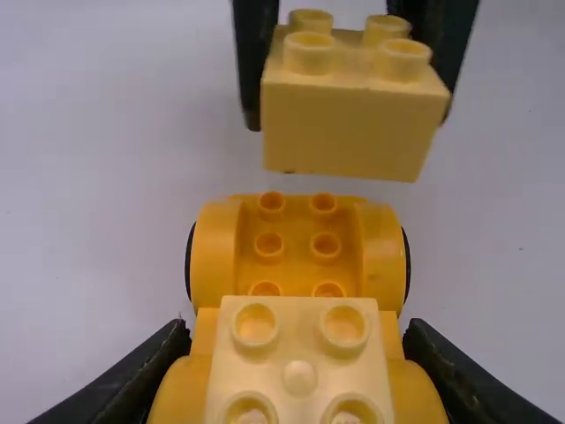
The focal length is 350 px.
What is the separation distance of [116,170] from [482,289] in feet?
0.512

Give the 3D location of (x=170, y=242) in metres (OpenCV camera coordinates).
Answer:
(-0.045, 0.010, 0.129)

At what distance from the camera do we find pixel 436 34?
69 mm

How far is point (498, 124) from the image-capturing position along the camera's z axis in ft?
0.590

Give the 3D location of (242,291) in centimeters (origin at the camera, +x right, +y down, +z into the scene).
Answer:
(-1.2, 1.9, 8.7)

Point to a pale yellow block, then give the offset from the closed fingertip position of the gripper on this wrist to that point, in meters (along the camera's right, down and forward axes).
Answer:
(299, 370), offset (0.001, -0.008, -0.036)

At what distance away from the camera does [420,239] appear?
0.130 m

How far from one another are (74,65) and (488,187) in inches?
9.98

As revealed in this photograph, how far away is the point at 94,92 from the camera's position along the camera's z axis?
200 mm

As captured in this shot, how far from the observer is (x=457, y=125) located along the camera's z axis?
0.179m

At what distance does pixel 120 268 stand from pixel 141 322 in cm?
2.4

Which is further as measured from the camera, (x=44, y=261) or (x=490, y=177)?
(x=490, y=177)

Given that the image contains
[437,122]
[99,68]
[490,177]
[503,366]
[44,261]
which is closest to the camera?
[437,122]

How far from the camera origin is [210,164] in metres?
0.158

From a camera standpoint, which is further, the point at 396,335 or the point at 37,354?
the point at 37,354

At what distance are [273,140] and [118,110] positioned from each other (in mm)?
158

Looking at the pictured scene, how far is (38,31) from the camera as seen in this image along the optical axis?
25.9 cm

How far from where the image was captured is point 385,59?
0.058m
